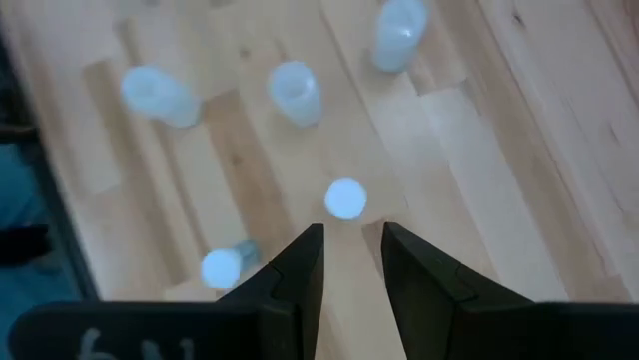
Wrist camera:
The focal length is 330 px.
Question: If this image had been mistakenly mirrored left-to-right, on which side of the pale bluish bottle @ (402, 20) would the small bottle @ (158, 98) appear, right or left?
Answer: Right

Question: To pass between the small bottle @ (158, 98) and the pale bluish bottle @ (402, 20) without going around either, which side of the small bottle @ (158, 98) should the fingers skim past, right or left?
Answer: Right

